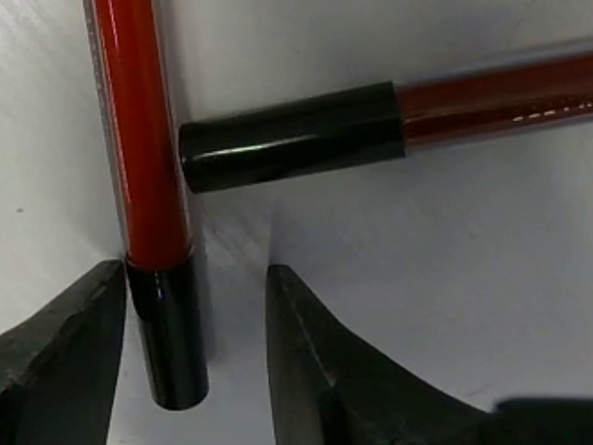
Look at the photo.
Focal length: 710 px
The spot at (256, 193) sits one hundred forty millimetres from the camera.
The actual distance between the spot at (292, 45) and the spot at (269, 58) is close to five millimetres.
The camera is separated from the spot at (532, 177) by one hundred thirty-nine millimetres.
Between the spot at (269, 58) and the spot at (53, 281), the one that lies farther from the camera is the spot at (53, 281).
